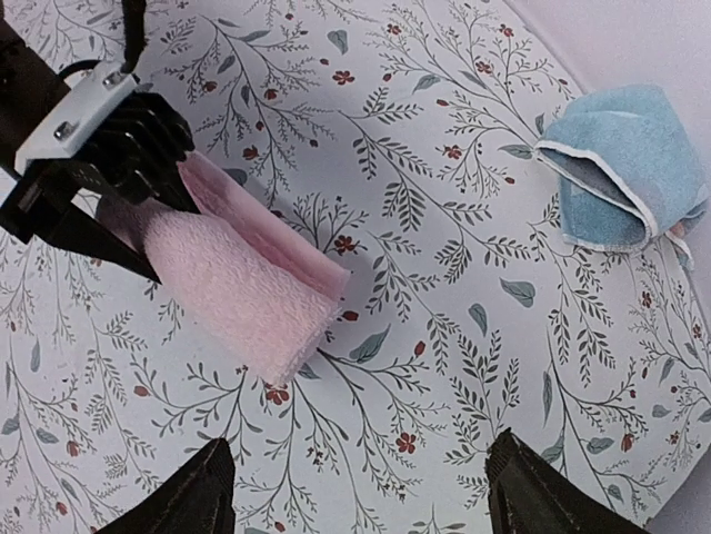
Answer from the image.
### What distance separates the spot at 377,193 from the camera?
About 26 centimetres from the camera.

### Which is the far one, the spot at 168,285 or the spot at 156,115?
It's the spot at 168,285.

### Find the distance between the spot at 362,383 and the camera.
Looks like 23 centimetres.

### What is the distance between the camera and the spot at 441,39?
Around 31 centimetres.

